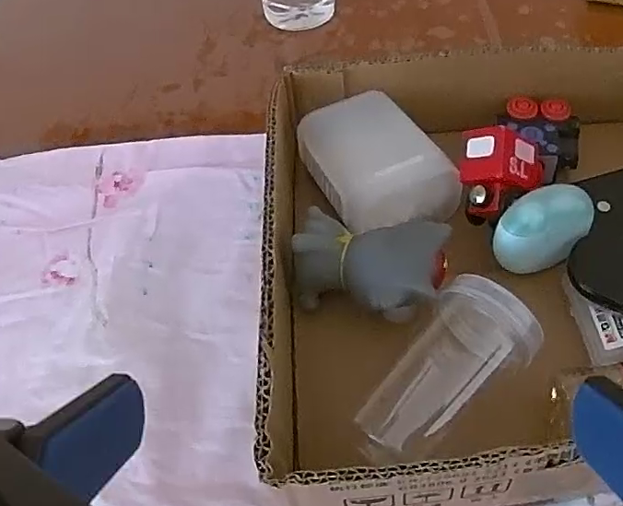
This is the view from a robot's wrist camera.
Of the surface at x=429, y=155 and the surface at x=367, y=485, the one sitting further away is the surface at x=429, y=155.
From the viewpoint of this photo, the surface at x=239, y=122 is 48 centimeters away.
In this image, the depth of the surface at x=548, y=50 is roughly 38 centimeters.
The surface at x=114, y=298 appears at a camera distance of 39 centimeters.
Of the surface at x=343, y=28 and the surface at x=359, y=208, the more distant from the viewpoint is the surface at x=343, y=28.
